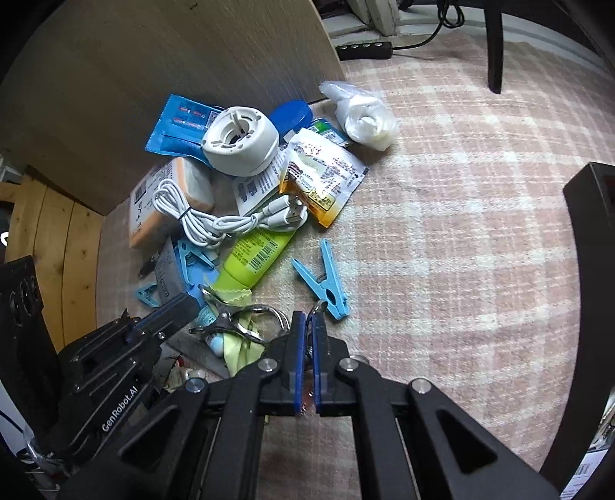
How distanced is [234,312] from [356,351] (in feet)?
0.328

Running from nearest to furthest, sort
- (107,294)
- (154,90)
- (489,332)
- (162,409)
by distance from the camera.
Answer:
(162,409)
(489,332)
(154,90)
(107,294)

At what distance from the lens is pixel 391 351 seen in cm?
15.1

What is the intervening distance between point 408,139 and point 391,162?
2.9 cm

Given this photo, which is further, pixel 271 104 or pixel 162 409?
pixel 271 104

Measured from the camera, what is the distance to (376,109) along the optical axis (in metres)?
0.156

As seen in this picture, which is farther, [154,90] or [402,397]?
[154,90]

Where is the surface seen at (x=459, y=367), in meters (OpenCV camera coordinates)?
(0.107, 0.079, 0.128)

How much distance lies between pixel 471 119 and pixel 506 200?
0.082m

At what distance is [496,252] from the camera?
0.429 feet

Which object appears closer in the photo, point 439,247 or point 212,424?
point 212,424

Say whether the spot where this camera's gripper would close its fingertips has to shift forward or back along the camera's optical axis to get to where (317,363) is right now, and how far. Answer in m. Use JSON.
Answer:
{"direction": "back", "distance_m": 0.045}

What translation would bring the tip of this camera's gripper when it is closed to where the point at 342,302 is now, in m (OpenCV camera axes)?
(0.023, -0.004, 0.033)

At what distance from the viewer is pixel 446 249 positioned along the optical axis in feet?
0.484

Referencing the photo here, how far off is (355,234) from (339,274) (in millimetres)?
32

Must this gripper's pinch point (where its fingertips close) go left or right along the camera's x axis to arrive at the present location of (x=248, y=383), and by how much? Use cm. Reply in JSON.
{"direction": "left", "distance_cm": 2.1}

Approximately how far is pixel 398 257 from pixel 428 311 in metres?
0.044

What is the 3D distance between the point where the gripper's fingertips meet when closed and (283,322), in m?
0.058

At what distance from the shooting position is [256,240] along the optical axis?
0.623 ft

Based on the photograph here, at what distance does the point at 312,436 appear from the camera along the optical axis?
0.159 metres

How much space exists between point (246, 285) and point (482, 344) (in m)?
0.192

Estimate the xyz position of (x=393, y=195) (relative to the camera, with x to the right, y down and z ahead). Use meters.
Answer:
(0.065, -0.046, 0.169)

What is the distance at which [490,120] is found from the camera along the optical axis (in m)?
0.139

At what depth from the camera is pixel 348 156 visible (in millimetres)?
175

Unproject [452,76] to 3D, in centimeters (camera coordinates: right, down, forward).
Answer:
(15.0, -18.6, 15.7)

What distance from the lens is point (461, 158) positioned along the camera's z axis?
0.150 m

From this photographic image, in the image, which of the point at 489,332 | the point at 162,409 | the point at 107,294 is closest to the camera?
the point at 162,409
